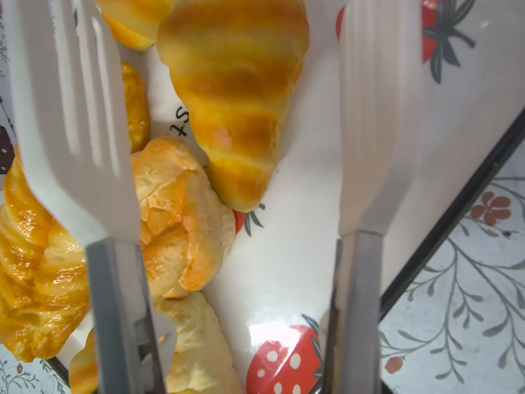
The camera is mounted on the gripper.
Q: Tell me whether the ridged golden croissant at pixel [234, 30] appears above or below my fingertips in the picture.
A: above
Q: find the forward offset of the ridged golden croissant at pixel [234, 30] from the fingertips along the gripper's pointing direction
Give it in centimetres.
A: 9
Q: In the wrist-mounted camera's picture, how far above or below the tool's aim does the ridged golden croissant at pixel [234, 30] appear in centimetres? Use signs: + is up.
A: +9
